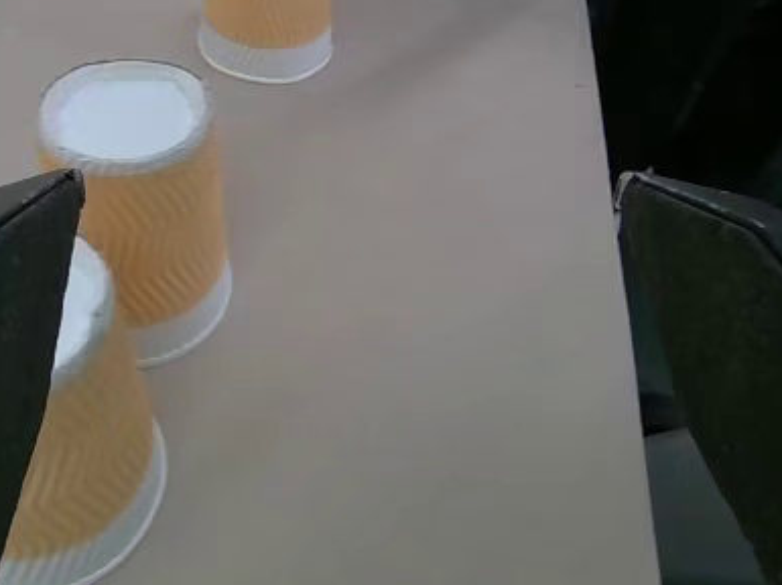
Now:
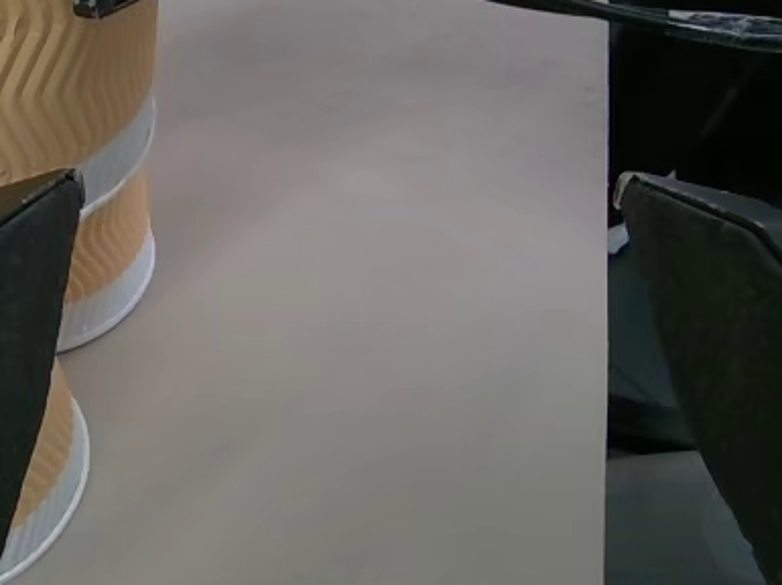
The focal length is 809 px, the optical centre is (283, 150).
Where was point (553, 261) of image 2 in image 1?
[568, 246]
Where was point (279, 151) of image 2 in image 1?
[301, 166]
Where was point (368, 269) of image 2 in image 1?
[399, 268]
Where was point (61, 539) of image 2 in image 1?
[150, 539]
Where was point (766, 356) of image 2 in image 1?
on the gripper
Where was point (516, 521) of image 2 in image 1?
[568, 484]
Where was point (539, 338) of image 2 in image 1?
[565, 318]
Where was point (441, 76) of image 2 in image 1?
[442, 85]
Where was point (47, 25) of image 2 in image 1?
moved
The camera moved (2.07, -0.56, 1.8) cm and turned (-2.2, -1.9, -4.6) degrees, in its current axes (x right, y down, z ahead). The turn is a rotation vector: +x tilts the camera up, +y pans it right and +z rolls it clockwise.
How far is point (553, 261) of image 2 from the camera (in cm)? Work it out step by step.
Same point in image 1: (568, 246)
Lens distortion: small
With the camera's turn undone = (568, 246) rotated by (2.2, 1.9, 4.6) degrees = (590, 239)
Disparity in x = 590 - 553 = 37 px
Pixels from centre = 590 - 283 = 307 px
Depth = (focal length · move right - pixels from centre · move ahead) / disparity = (809 · 2.07 - 307 · 1.8) / 37 = (1674.63 - 552.6) / 37 = 1122.03 / 37 = 30.3 cm
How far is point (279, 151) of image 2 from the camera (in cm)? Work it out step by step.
Same point in image 1: (301, 166)
Lens distortion: small
With the camera's turn undone = (301, 166) rotated by (2.2, 1.9, 4.6) degrees = (328, 137)
Disparity in x = 328 - 279 = 49 px
Pixels from centre = 328 - 283 = 45 px
Depth = (focal length · move right - pixels from centre · move ahead) / disparity = (809 · 2.07 - 45 · 1.8) / 49 = (1674.63 - 81) / 49 = 1593.63 / 49 = 32.5 cm
